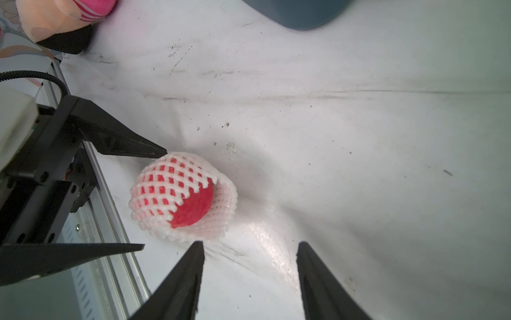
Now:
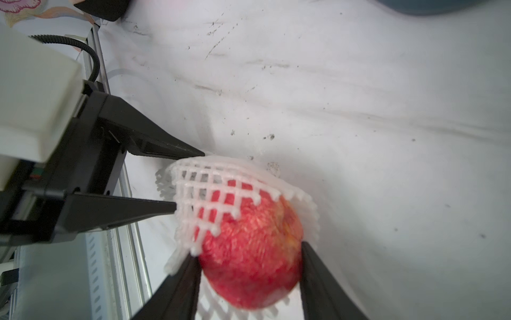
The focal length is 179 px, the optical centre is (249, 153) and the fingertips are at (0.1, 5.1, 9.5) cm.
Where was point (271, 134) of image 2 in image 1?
[227, 122]
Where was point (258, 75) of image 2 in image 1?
[211, 82]
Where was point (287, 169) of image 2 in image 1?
[241, 145]
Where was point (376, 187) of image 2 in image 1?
[296, 141]
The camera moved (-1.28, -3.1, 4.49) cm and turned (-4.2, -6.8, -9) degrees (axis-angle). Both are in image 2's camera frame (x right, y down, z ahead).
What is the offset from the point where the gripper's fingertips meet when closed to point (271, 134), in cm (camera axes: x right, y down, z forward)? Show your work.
Same point in image 1: (227, 122)
Lens distortion: small, but non-square pixels can throw off triangulation
Depth by eye: about 14.0 cm
Right of the camera = (x - centre x) * depth / focal length = (271 - 249) * 14.0 / 179 = 1.7 cm
Down from the camera = (y - centre y) * depth / focal length = (134 - 153) * 14.0 / 179 = -1.5 cm
From the fingertips = (right, down, depth) - fingertips = (1.7, -1.5, 14.0) - (0.1, 5.1, 9.5) = (1.6, -6.6, 4.5) cm
Between the fingers? no
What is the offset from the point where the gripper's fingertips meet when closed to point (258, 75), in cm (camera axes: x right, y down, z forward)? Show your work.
Same point in image 1: (211, 82)
Lens distortion: small
With the camera's turn undone = (211, 82) rotated by (4.2, 6.8, 9) degrees = (245, 64)
Parallax in x = 245 - 258 = -13 px
Pixels from centre = 245 - 249 = -4 px
Depth = (focal length * move right - pixels from centre * move ahead) / parallax = (179 * (-1.28) - (-4) * 4.49) / (-13) = (-229.12 - (-17.96)) / (-13) = -211.16 / (-13) = 16.2 cm
Right of the camera: about 0.7 cm
Down from the camera: about -6.6 cm
From the fingertips = (right, down, depth) - fingertips = (0.7, -6.6, 16.2) - (0.1, 5.1, 9.5) = (0.6, -11.7, 6.7) cm
Between the fingers? no
